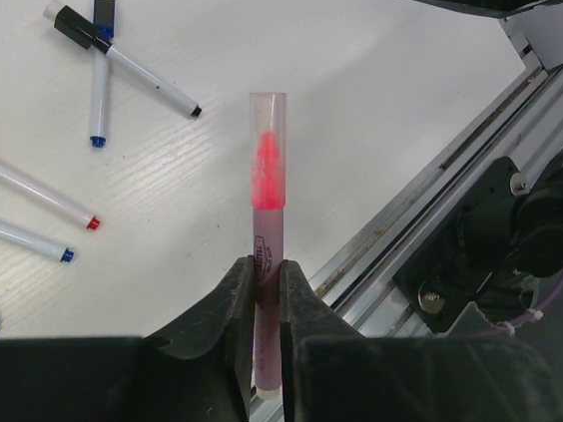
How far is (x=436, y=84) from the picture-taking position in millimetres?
397

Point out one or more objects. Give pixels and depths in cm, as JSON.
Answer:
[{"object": "pen", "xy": [267, 234], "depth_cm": 13.6}]

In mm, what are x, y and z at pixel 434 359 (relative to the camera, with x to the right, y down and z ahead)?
(13, 12, 32)

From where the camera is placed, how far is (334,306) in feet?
1.04

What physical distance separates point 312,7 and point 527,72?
0.30m

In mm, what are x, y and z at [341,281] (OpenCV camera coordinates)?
(50, 59, 323)

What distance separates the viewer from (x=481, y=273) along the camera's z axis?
36.5cm

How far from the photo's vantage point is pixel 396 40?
1.264 ft

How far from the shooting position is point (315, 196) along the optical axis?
0.32 metres

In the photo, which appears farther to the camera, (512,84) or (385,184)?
(512,84)

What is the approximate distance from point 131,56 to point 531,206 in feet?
0.98

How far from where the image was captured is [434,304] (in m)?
0.34

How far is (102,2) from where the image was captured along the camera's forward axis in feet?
0.88

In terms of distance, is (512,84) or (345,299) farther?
(512,84)

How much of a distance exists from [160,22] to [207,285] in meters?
0.20

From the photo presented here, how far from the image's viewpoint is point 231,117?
303 millimetres

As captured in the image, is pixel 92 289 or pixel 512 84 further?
pixel 512 84

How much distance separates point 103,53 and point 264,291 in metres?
0.22
